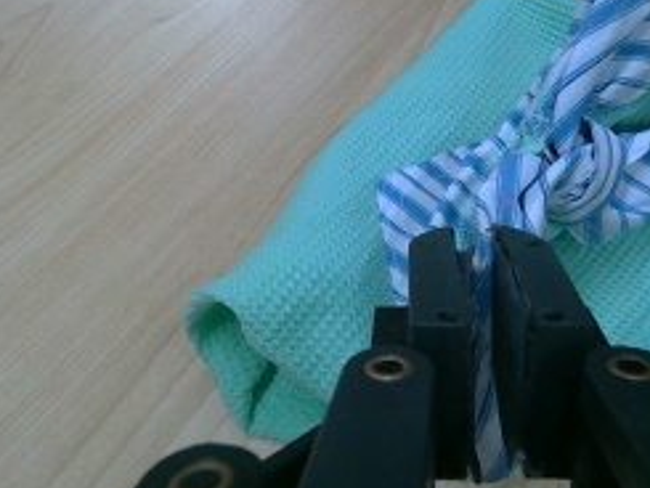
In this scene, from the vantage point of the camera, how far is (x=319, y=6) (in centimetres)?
23.5

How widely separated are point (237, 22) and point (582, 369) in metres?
0.212

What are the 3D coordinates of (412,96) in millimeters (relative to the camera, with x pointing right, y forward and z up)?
(30, 192, 50)

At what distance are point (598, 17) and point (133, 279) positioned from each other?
156 millimetres

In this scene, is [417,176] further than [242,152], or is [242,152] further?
[242,152]

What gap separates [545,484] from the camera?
0.144m

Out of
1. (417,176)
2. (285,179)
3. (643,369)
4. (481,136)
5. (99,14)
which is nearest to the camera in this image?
(643,369)

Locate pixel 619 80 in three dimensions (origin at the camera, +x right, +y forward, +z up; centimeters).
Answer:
(6.3, 11.6, 3.5)

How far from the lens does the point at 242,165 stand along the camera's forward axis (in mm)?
208

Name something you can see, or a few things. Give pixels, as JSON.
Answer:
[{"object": "mint-green waffle-weave cloth", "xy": [330, 285]}]

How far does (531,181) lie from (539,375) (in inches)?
1.65

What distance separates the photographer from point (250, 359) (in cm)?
17.1

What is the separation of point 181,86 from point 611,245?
0.545ft

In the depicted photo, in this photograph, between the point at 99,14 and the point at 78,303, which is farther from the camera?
the point at 99,14

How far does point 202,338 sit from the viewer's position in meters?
0.173

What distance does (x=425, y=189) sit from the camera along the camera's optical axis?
0.487 ft

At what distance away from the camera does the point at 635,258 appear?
6.36 inches

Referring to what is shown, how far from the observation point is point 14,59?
25.3 cm
